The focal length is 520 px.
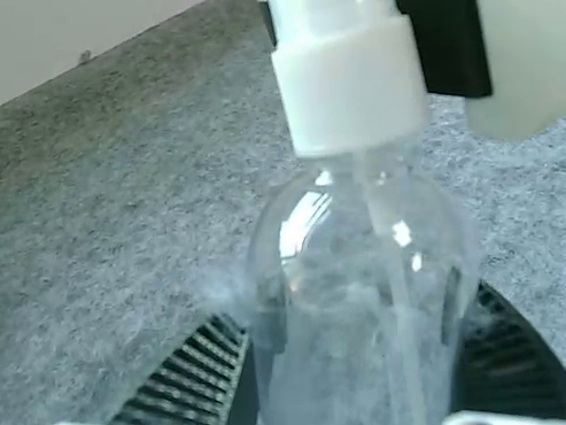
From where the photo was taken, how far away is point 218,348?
0.331ft

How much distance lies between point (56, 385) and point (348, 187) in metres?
0.206

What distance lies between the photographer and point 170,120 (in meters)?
0.374

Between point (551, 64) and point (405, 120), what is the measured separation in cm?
2.2

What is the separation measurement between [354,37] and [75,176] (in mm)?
311

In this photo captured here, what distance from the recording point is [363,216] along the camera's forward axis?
8.3 centimetres

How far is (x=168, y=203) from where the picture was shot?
1.015ft

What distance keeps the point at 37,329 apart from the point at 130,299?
0.046 m

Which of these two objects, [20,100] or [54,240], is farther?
[20,100]

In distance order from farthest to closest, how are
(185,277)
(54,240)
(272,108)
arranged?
1. (272,108)
2. (54,240)
3. (185,277)

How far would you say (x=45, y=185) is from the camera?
1.135ft

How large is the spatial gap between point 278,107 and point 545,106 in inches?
11.50

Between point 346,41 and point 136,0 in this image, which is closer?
point 346,41

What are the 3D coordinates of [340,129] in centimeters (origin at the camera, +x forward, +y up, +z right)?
(7.5, 1.2, 0.8)

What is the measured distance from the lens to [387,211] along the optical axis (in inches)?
3.22

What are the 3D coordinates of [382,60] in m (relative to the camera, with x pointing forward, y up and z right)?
(0.073, 0.022, 0.014)

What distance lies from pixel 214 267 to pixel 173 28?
0.295 meters

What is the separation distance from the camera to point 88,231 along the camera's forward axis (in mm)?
306

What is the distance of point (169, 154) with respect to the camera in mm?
345

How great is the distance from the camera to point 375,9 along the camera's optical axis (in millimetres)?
73

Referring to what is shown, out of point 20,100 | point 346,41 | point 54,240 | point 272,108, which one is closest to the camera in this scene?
point 346,41

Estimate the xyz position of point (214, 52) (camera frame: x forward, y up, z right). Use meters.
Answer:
(0.435, 0.134, -0.057)

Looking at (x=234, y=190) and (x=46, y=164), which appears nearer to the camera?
(x=234, y=190)
